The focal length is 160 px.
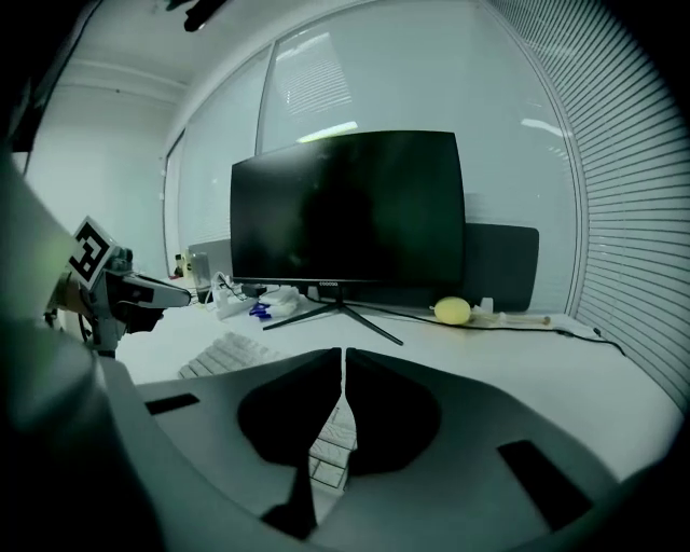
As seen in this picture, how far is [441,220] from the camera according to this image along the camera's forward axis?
33.6 cm

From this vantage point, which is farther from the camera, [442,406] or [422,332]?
[422,332]

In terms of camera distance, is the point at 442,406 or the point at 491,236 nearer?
the point at 442,406

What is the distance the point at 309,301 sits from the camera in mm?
559

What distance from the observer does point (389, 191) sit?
1.136ft

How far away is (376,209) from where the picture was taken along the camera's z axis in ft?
1.181

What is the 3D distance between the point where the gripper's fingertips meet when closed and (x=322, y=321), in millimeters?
343

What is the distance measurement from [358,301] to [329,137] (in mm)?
490

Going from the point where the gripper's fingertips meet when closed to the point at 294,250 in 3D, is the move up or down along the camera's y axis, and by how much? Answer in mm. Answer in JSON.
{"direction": "up", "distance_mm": 111}

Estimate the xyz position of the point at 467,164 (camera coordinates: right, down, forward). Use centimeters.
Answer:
(42.4, -37.8, 42.8)

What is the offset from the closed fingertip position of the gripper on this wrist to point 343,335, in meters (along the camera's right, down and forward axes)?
(0.002, 0.098, 0.270)

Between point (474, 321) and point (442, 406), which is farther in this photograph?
point (474, 321)

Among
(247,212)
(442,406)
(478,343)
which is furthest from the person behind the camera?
(247,212)

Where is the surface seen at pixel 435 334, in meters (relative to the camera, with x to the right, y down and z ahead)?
(0.222, 0.154, 0.363)

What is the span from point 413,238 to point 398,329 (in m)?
0.227

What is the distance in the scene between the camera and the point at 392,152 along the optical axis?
32.6 centimetres

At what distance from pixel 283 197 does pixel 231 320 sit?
1.295ft

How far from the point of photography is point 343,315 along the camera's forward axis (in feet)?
1.528

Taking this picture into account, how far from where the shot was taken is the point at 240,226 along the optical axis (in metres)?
0.438

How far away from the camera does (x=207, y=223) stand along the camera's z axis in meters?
0.848

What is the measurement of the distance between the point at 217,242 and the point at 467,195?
1.236m

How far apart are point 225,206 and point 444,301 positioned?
1.111m

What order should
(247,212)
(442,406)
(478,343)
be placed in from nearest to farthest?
(442,406), (478,343), (247,212)

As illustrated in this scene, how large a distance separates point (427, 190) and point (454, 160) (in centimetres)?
11.0

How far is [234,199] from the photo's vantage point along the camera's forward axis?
0.426m

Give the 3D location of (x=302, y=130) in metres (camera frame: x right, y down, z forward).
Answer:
(-0.183, -0.601, 0.551)

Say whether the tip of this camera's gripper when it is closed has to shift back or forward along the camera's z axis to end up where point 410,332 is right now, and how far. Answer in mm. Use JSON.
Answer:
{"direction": "forward", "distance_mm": 273}
